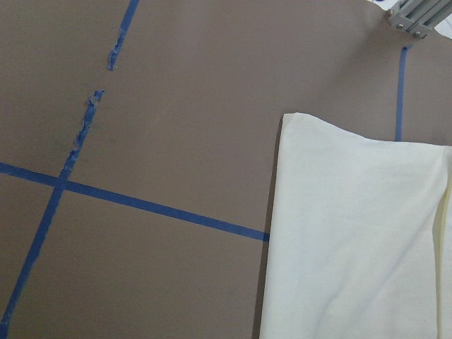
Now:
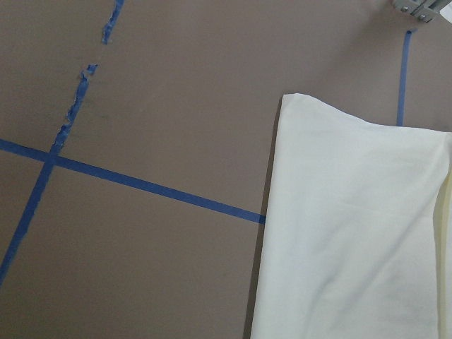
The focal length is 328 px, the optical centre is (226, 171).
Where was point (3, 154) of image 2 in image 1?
[15, 180]
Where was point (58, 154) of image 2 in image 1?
[68, 178]
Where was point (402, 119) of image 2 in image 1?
[401, 134]
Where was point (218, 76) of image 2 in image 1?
[220, 98]
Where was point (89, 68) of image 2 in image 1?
[96, 94]
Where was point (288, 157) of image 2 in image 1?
[290, 175]
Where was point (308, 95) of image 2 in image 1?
[308, 114]
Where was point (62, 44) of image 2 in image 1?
[70, 71]
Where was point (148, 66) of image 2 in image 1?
[153, 90]
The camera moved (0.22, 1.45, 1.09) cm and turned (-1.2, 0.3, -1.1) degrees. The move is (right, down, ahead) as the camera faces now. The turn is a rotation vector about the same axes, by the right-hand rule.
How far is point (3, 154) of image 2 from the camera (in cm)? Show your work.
Same point in image 1: (15, 180)
Lens distortion: small
Corrected for the turn = (15, 180) rotated by (1.2, -0.3, 1.1) degrees = (13, 169)
Shift in y = 169 - 154 = 15 px
Pixels from centre = 169 - 171 = -2 px
Depth = (focal length * move down - pixels from centre * move ahead) / shift = (328 * 1.45 - (-2) * 1.09) / 15 = (475.6 - (-2.18)) / 15 = 477.78 / 15 = 31.9 cm
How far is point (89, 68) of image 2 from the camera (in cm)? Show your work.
Same point in image 1: (96, 94)
Lens distortion: small
Corrected for the turn = (96, 94) rotated by (1.2, -0.3, 1.1) degrees = (95, 84)
Shift in y = 84 - 68 = 16 px
Pixels from centre = 84 - 171 = -87 px
Depth = (focal length * move down - pixels from centre * move ahead) / shift = (328 * 1.45 - (-87) * 1.09) / 16 = (475.6 - (-94.83)) / 16 = 570.43 / 16 = 35.7 cm
